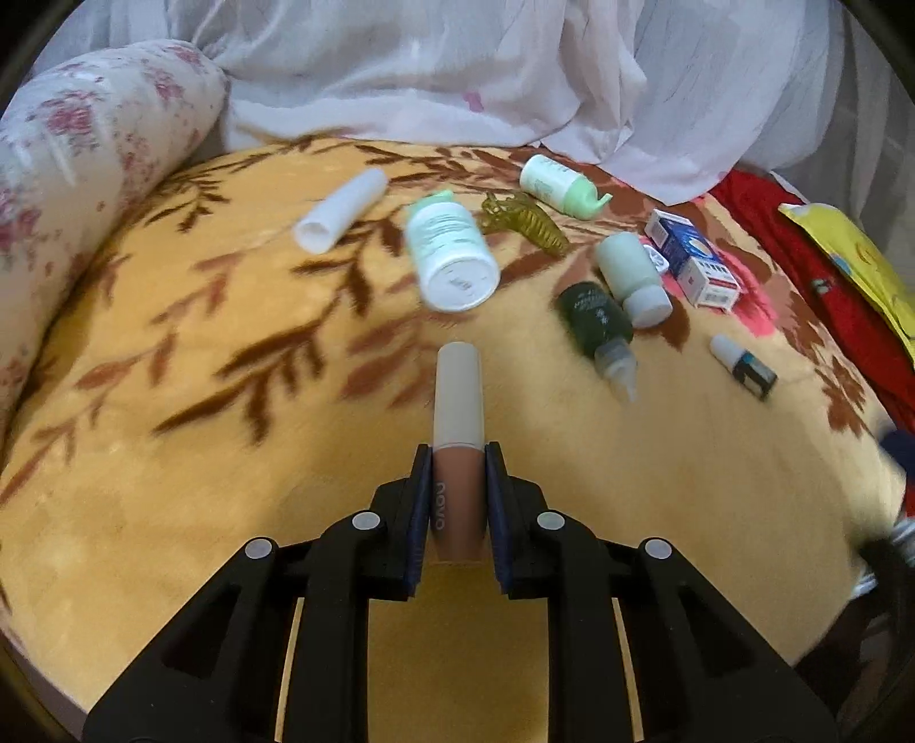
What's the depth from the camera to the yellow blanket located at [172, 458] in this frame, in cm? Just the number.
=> 11.4
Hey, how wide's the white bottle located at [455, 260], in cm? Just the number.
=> 4.4
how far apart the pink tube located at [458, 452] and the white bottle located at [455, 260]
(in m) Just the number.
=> 0.112
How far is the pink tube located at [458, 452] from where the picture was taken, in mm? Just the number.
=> 108
